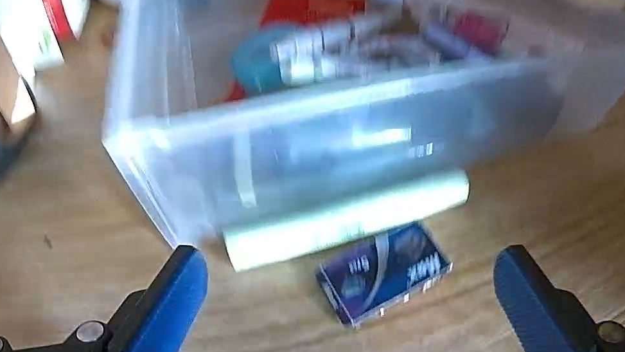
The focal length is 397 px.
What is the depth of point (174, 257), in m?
0.10
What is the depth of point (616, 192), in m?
0.19
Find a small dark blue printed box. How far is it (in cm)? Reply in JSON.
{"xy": [384, 275], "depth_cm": 14.9}
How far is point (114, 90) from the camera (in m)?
0.10
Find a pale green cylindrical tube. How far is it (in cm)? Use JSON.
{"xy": [349, 221], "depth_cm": 15.5}
